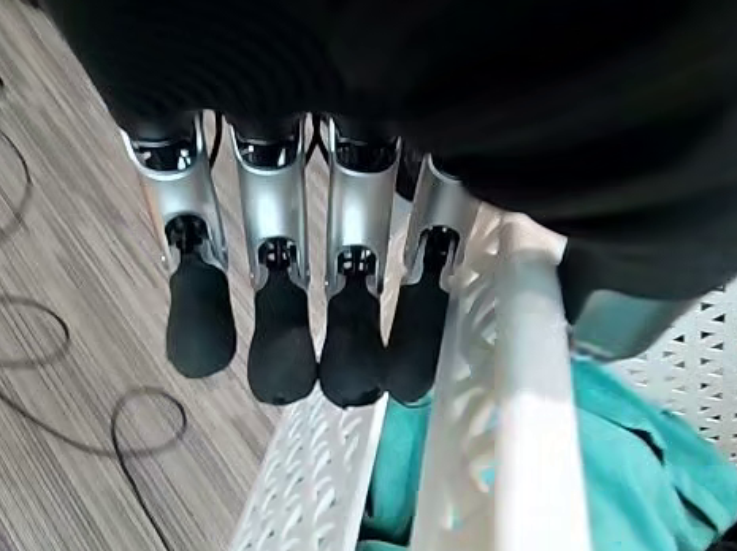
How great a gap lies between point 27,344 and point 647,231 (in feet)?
3.206

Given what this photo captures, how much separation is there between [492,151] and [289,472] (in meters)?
0.163

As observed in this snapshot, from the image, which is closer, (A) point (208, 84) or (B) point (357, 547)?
(A) point (208, 84)

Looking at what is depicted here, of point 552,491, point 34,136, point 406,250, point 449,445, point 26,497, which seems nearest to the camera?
point 552,491

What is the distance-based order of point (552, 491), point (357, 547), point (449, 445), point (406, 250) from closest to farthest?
point (552, 491)
point (449, 445)
point (406, 250)
point (357, 547)

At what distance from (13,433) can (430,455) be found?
2.714 ft

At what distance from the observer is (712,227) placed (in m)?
0.065

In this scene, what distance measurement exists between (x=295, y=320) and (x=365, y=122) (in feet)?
0.167

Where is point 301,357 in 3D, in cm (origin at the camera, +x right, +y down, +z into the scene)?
(-1.6, 1.9, 11.4)

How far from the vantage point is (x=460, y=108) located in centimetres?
6.5

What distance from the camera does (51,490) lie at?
25.84 inches

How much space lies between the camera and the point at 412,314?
116 millimetres

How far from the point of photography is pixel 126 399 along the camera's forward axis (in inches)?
33.01

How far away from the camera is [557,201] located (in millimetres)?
69

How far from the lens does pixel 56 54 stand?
57.96 inches

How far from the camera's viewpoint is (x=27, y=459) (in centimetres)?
66.8

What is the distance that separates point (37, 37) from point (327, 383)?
181.3cm

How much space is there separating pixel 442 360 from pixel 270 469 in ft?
0.425

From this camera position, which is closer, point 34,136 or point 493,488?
point 493,488

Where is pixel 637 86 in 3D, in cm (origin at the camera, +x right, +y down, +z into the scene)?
(2.7, -1.9, 5.5)

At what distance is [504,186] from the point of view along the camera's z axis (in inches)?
2.80

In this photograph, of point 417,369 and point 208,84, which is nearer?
point 208,84

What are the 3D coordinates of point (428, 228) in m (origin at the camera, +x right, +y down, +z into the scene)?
(0.013, -0.010, 0.113)
